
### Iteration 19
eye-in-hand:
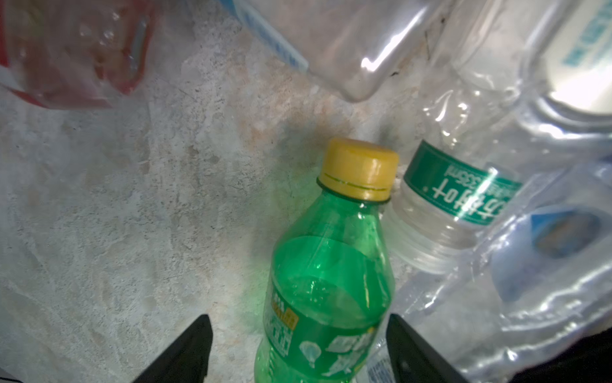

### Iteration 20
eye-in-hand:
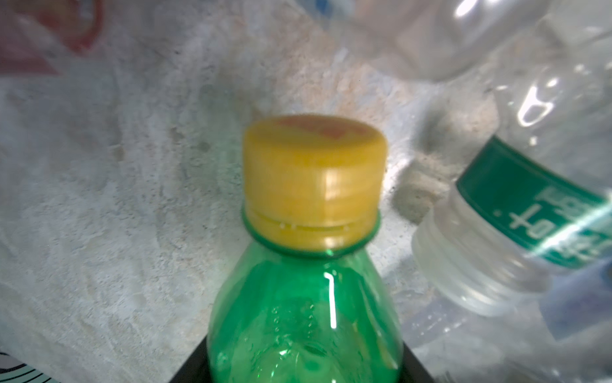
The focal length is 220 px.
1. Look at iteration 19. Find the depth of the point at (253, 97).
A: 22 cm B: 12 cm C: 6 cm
B
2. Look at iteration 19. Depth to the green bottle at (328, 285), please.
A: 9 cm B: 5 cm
A

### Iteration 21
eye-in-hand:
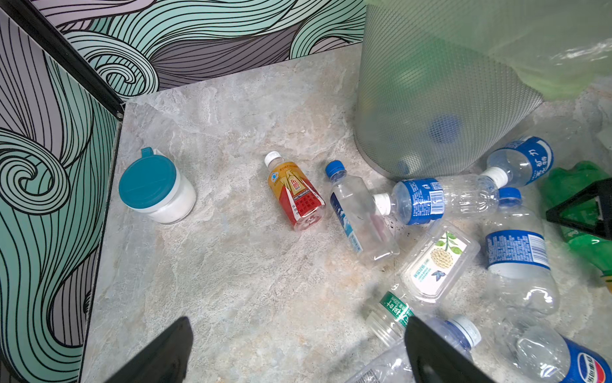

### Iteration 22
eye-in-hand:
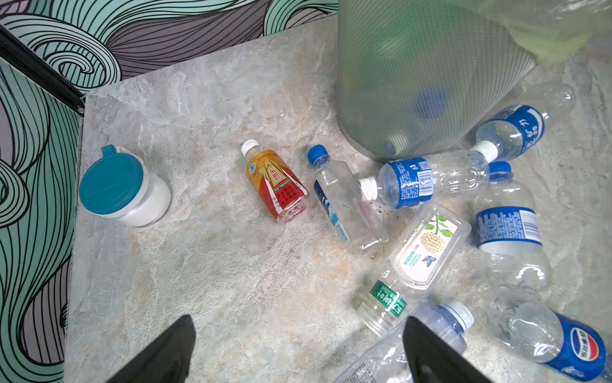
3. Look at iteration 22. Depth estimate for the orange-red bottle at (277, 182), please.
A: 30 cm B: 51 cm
A
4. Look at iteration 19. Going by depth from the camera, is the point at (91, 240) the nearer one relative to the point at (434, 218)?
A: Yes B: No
B
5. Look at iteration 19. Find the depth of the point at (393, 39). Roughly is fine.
7 cm.
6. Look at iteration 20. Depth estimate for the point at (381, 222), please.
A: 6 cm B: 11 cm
B
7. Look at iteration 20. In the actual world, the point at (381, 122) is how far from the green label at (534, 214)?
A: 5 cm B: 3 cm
A
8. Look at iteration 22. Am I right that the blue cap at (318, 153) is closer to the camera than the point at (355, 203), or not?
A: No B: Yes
A
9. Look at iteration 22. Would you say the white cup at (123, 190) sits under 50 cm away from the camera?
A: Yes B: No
A
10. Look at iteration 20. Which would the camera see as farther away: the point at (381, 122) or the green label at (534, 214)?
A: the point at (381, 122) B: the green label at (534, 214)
A
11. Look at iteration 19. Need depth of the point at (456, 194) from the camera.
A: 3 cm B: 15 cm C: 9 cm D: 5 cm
C
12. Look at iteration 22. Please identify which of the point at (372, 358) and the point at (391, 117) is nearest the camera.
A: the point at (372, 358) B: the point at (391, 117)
A
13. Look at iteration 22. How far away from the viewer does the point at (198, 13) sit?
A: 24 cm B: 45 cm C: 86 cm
B
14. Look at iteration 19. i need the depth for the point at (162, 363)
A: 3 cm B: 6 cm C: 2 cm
B
